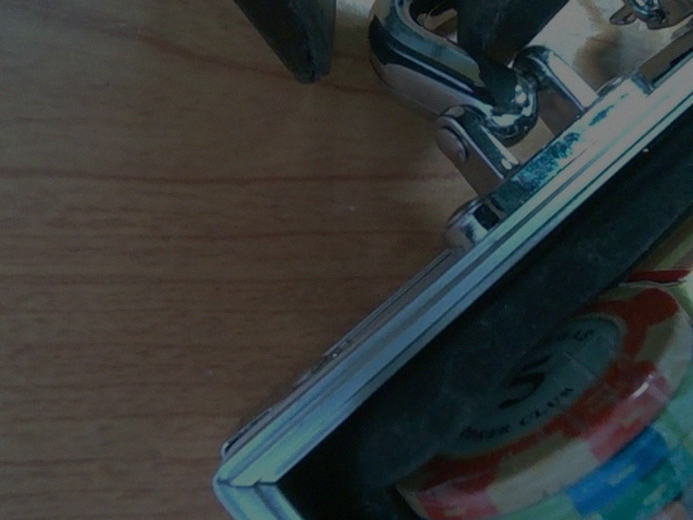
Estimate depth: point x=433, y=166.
9.8 centimeters
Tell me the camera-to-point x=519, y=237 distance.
6.4 centimeters
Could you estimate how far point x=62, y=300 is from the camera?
8.8 centimeters
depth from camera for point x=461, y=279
6.2 centimeters
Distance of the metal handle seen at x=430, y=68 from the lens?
7.6 centimeters
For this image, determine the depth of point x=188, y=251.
9.1 centimeters
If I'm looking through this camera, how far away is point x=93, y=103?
9.2 centimeters
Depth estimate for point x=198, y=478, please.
8.7 centimeters
